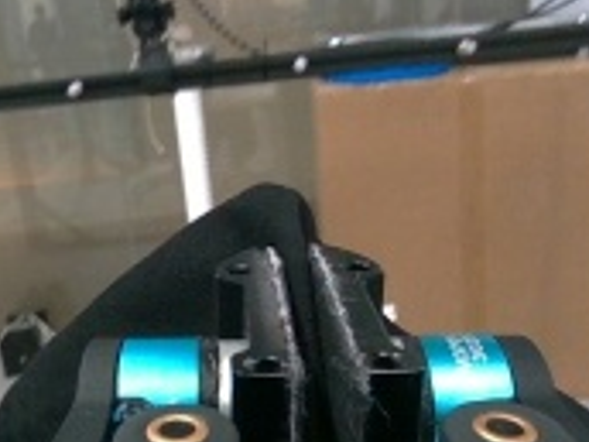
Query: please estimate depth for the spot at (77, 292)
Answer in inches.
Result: 106.3 in
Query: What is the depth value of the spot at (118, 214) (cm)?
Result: 264.5 cm
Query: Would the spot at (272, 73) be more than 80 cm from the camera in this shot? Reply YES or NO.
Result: YES
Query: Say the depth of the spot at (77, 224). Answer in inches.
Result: 104.0 in
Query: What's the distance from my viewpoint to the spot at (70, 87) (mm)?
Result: 1088 mm
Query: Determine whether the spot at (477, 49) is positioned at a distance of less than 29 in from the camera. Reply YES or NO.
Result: NO
